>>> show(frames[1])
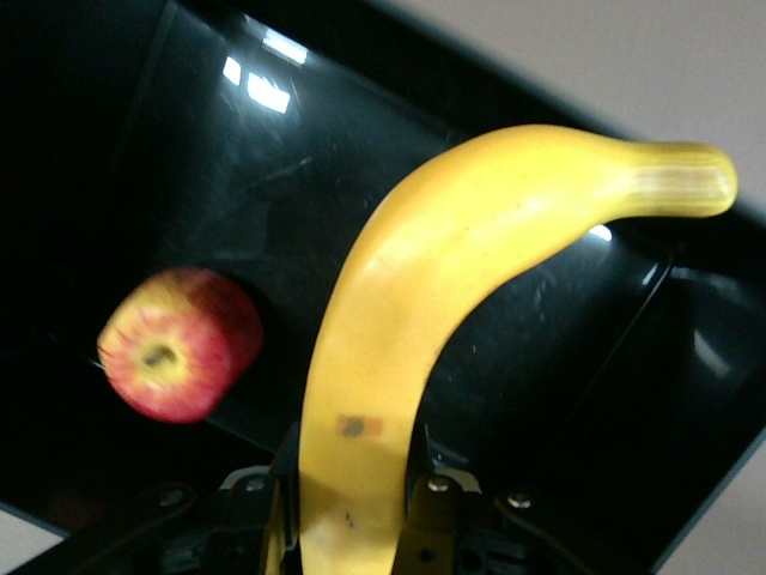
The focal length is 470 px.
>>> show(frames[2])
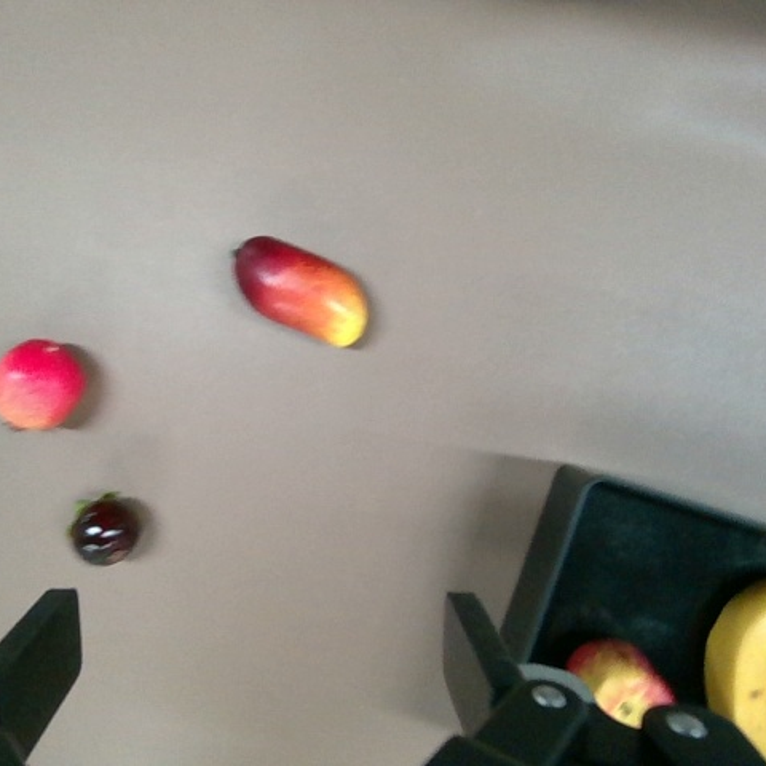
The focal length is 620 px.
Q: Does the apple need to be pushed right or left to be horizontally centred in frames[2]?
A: left
